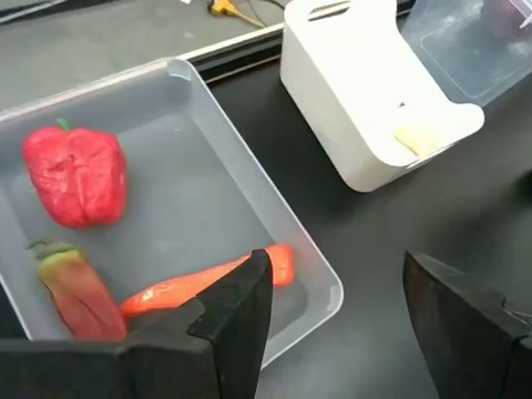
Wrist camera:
In the eye-in-hand camera, the up/down gap between the gripper's aim and the red-green chili at pixel (72,293) is 9.5cm down.
To grasp the red pepper at pixel (74,175), the jaws have to slide left.
In the left-right direction, the red-green chili at pixel (72,293) is displaced from the claw by 18.1cm left.
The fingertips would come level with the red pepper at pixel (74,175) after a forward move of 15.7cm.
The red-green chili at pixel (72,293) lies at roughly 25.9cm from the camera.
